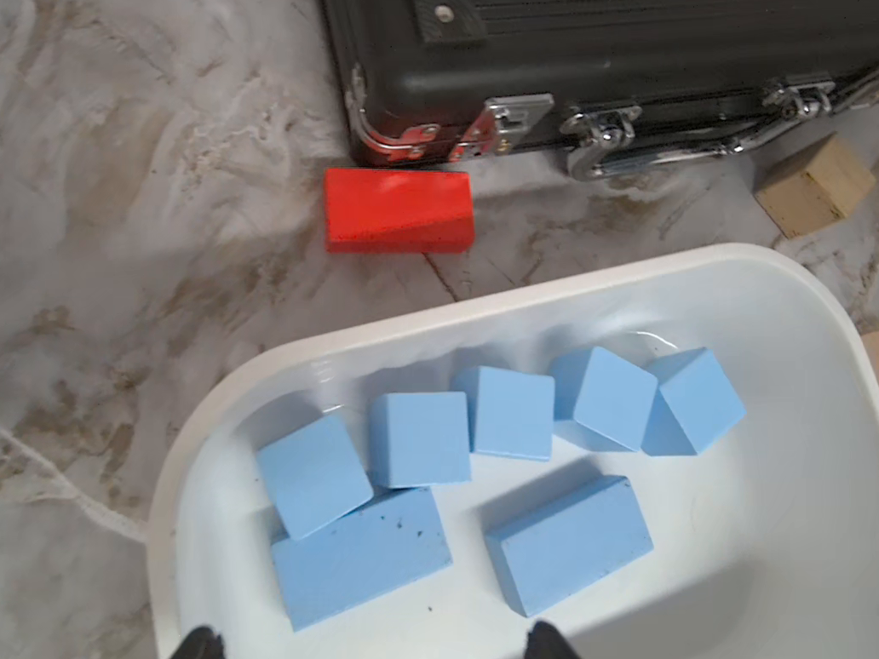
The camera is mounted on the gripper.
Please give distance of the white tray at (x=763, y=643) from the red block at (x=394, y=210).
22.1 cm

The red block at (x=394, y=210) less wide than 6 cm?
yes

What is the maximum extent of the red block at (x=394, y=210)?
6.0 cm

